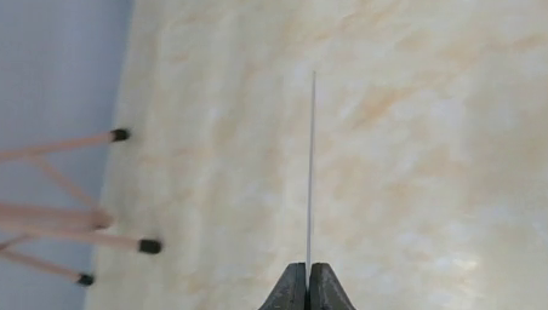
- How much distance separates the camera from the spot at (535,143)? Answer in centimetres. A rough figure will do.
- It's about 32 centimetres away.
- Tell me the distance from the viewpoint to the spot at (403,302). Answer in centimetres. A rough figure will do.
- It's about 38 centimetres away.
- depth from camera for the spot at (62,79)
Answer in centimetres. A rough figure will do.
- The depth is 88 centimetres.
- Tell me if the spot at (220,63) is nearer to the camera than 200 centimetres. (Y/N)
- Y
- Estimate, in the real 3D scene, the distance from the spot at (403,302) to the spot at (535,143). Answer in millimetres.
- Around 147 millimetres.
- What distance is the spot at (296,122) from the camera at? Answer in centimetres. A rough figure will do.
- Maybe 51 centimetres.
